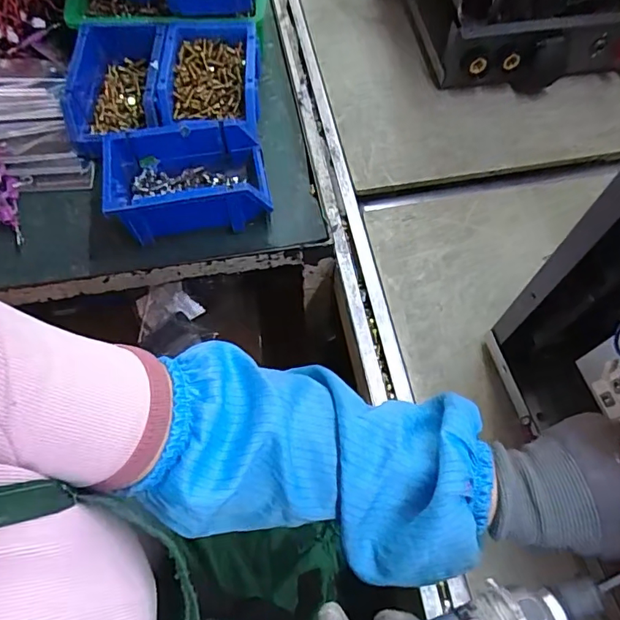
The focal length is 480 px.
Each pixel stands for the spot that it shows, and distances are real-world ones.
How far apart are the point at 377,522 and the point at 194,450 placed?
122 mm

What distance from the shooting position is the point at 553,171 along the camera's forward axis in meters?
0.608

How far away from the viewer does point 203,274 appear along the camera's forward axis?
1.756ft

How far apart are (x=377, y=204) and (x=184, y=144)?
0.774 feet

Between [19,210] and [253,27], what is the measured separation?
353 mm

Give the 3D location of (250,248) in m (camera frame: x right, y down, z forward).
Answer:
(-0.064, -0.068, 0.519)

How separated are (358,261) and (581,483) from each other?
328mm

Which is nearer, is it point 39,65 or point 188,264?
point 188,264

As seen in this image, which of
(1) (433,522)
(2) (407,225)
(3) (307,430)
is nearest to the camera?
(1) (433,522)

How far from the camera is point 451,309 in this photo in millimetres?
517

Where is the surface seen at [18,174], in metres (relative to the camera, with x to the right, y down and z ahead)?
(-0.329, -0.154, 0.544)

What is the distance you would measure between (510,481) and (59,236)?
0.500 metres

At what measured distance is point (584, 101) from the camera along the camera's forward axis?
24.83 inches

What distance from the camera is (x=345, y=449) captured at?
0.297m

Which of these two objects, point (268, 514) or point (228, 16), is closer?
point (268, 514)

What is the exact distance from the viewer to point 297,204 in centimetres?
56.0

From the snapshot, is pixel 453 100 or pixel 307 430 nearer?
pixel 307 430

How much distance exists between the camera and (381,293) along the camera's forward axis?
52.0 centimetres

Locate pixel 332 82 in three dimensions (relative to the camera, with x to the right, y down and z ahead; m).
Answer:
(0.032, -0.321, 0.657)

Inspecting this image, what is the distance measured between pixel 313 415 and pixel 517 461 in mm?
141

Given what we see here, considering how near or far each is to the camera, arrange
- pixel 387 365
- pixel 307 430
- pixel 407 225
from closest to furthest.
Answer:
pixel 307 430 → pixel 387 365 → pixel 407 225

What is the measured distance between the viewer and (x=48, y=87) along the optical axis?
1.822 ft

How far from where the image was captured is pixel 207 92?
0.555 m
